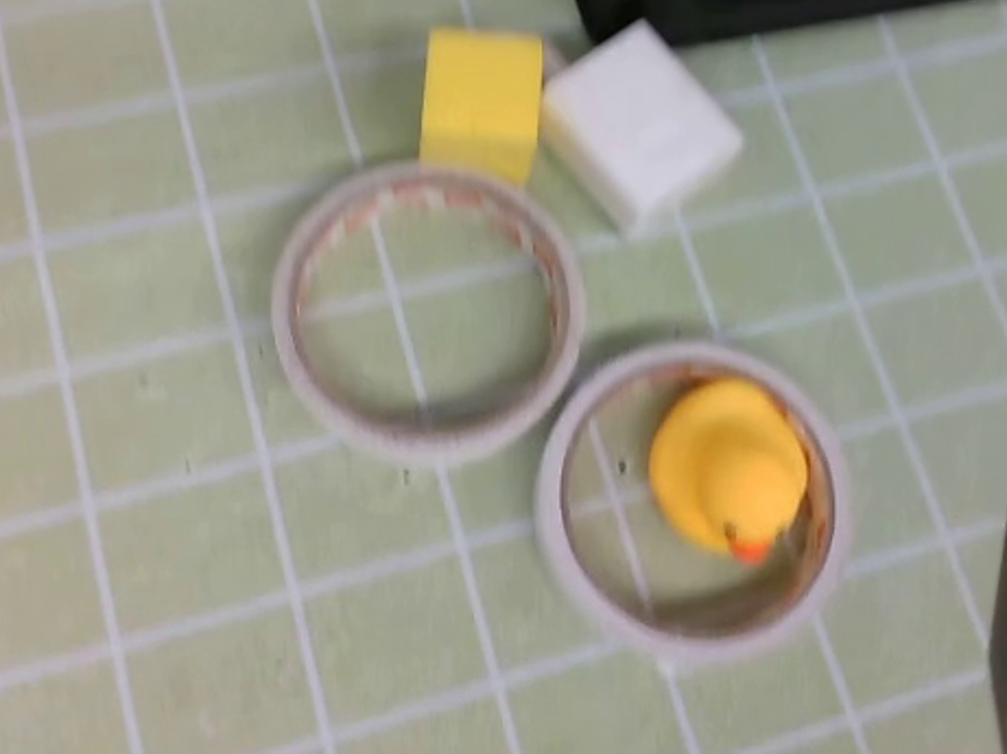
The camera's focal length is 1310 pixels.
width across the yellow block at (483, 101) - 37mm
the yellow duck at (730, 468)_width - 50mm
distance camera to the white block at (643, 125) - 419mm
